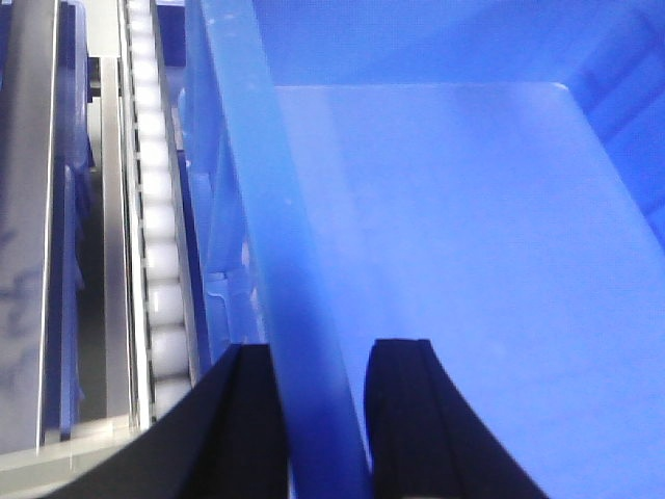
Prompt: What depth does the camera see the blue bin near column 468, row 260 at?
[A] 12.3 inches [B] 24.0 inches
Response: [A] 12.3 inches

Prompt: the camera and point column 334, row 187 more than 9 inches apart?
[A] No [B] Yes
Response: [B] Yes

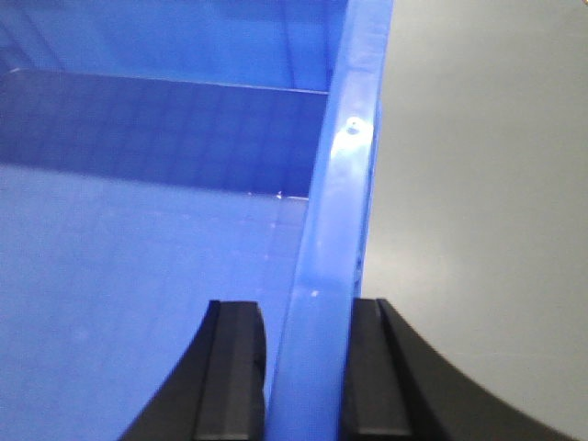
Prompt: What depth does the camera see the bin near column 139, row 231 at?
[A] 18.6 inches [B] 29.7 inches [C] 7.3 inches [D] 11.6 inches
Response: [D] 11.6 inches

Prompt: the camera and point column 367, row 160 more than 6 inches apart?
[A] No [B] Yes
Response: [A] No

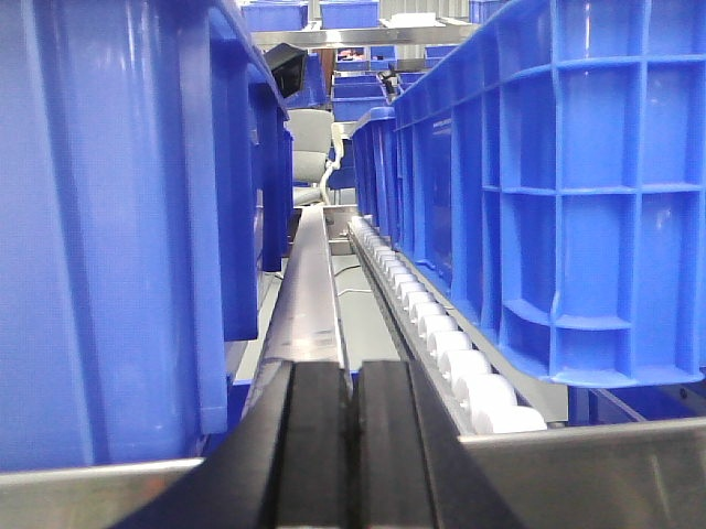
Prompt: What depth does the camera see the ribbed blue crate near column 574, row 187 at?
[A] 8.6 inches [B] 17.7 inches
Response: [A] 8.6 inches

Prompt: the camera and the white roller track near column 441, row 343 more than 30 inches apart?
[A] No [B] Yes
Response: [A] No

